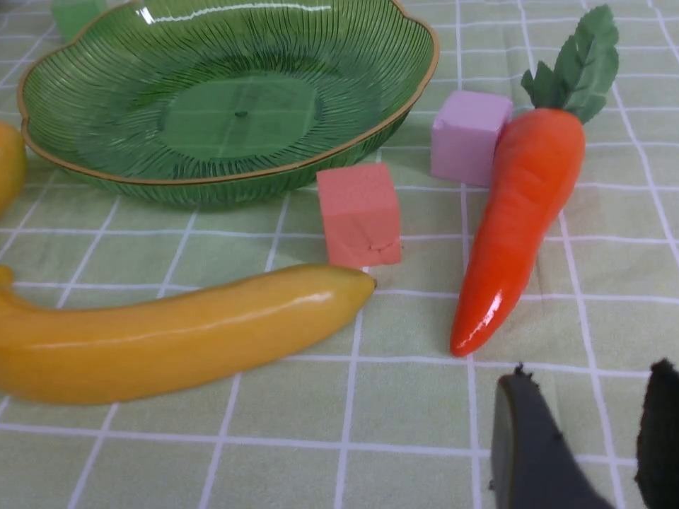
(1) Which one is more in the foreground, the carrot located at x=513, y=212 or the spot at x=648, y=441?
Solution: the spot at x=648, y=441
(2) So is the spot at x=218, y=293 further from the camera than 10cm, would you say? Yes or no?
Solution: yes
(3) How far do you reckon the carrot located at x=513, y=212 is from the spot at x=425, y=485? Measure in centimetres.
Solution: 12.8cm
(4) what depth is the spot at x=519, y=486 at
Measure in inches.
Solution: 3.2in
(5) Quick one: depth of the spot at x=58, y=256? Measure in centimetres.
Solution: 33.7cm
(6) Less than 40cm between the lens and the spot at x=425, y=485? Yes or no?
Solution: yes
